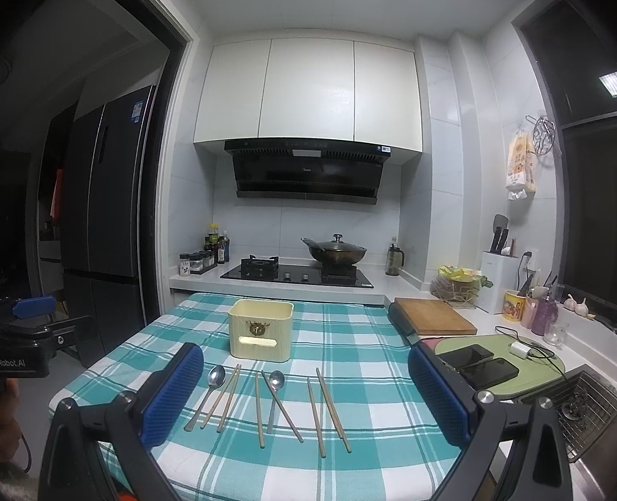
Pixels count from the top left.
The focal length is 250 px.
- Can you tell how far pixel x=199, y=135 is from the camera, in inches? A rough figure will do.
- Its depth is about 47 inches.
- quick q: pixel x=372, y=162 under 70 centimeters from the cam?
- No.
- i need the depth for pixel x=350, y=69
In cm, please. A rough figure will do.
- Roughly 112 centimeters from the viewpoint.
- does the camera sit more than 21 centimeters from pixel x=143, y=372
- Yes.
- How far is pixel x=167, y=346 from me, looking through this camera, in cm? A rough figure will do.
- I'd say 58 centimeters.
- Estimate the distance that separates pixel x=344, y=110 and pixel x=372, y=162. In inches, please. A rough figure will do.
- The distance is about 13 inches.
